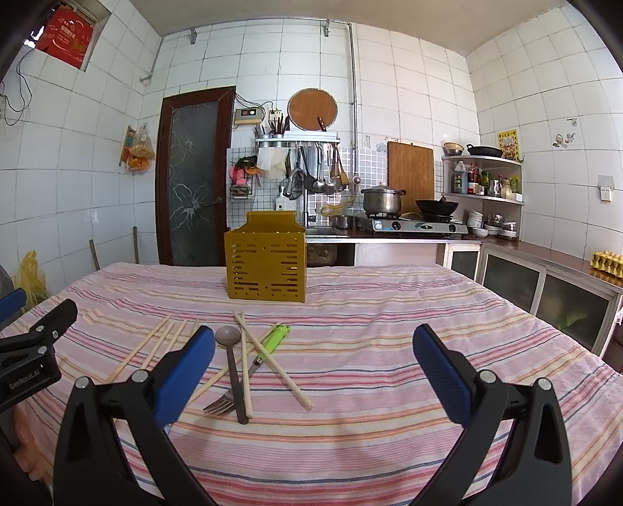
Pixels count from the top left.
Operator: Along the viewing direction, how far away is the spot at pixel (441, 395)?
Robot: Roughly 7.3 cm.
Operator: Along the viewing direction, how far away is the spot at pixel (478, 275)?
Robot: Roughly 132.7 cm.
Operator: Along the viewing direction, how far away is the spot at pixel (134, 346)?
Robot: Roughly 24.7 cm.
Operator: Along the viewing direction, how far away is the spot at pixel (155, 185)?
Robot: Roughly 157.9 cm.
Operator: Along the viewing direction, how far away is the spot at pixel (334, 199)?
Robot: Roughly 169.3 cm.
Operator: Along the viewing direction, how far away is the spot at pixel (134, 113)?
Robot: Roughly 132.4 cm.
